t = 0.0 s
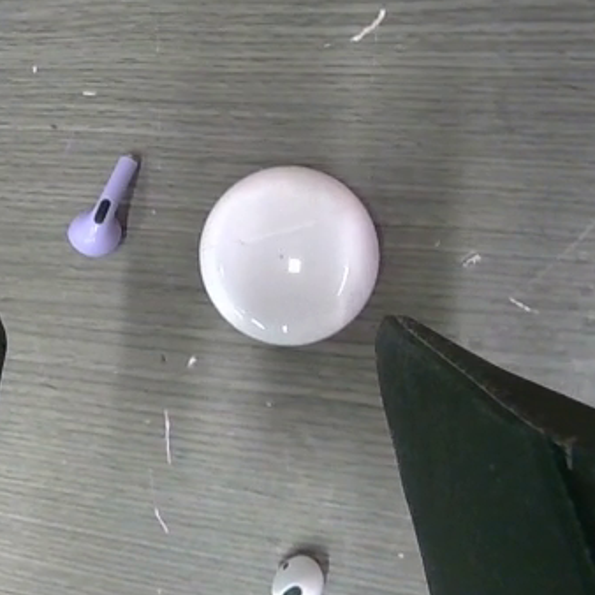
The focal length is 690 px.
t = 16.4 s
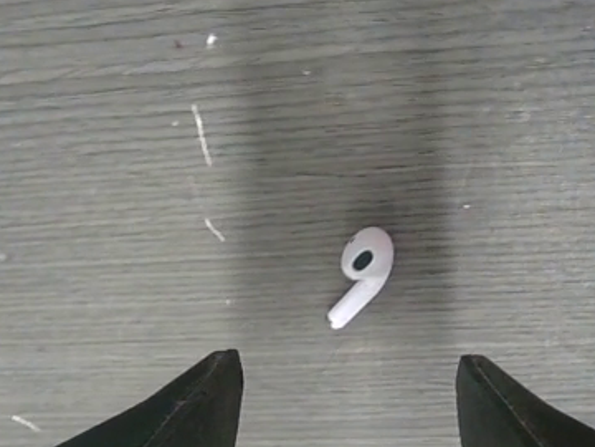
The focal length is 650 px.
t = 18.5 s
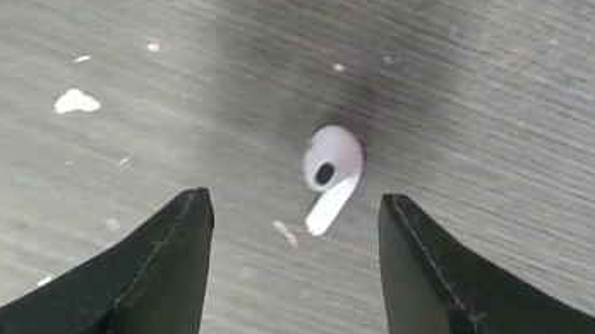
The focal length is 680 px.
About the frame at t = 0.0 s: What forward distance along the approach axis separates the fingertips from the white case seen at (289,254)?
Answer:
Around 3.5 cm forward.
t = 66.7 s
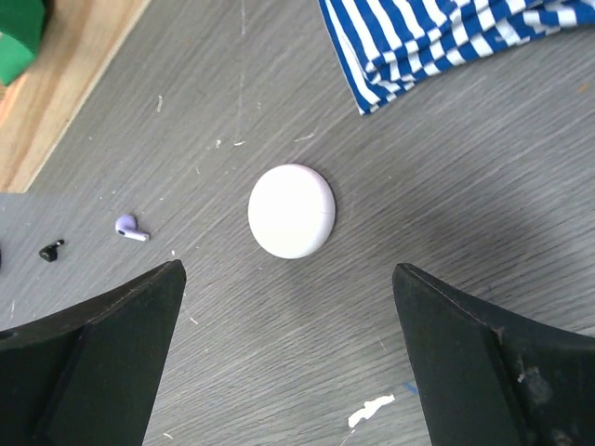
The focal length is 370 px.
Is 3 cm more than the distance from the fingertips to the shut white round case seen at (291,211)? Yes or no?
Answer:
No
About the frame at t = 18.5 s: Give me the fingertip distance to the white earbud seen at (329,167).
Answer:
Distance is 2.5 cm.
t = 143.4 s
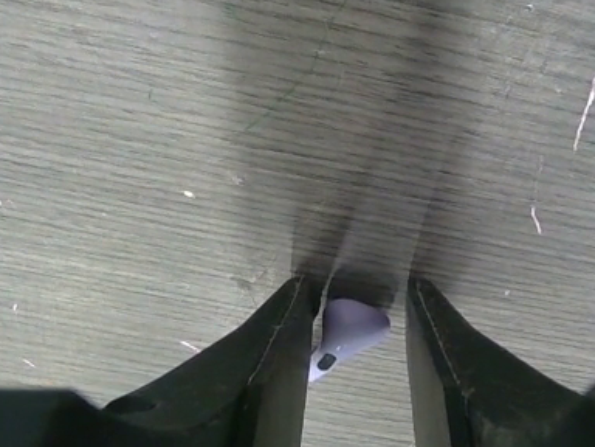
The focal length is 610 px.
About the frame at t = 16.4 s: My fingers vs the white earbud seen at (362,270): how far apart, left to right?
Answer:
Just about 0.4 cm right.
